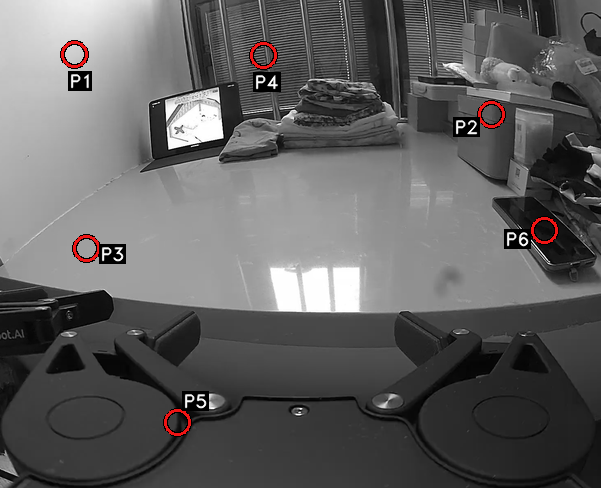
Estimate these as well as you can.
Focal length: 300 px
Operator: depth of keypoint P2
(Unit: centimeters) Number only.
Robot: 36.5
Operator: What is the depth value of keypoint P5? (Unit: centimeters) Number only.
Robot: 4.7
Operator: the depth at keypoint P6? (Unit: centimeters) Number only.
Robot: 26.0
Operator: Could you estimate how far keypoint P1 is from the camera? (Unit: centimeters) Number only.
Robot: 47.8
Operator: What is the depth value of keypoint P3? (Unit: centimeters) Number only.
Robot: 37.6
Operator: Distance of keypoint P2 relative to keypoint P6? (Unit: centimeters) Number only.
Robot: 20.9
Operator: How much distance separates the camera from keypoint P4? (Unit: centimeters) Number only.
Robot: 84.1
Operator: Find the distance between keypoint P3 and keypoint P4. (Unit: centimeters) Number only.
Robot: 79.5
